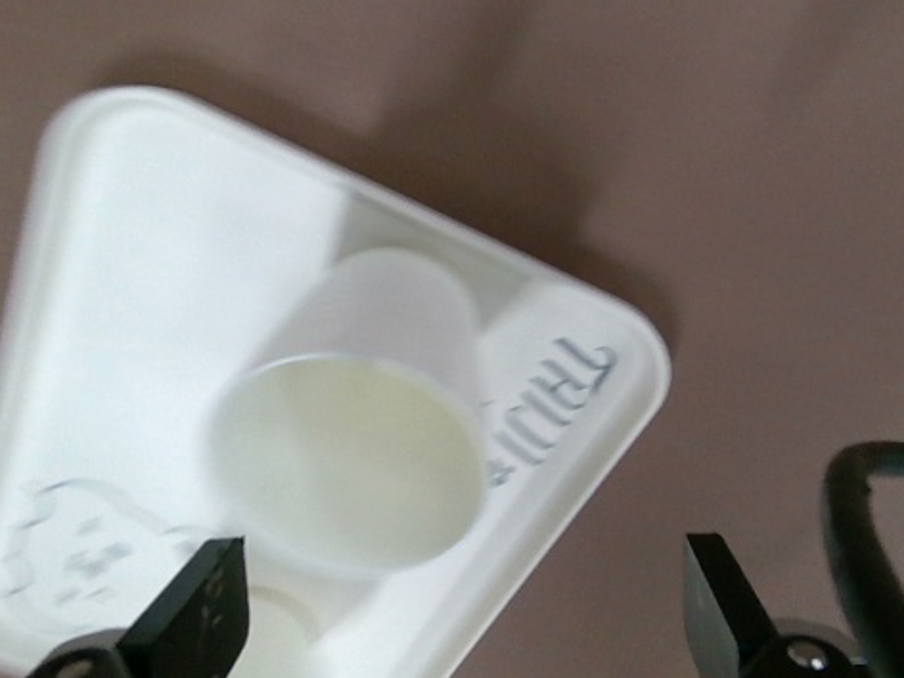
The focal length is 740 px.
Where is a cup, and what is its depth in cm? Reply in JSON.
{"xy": [345, 441], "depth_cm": 21.5}
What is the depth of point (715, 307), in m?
0.268
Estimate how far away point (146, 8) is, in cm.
22.3
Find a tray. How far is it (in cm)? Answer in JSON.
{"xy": [179, 226], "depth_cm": 25.3}
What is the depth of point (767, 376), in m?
0.282
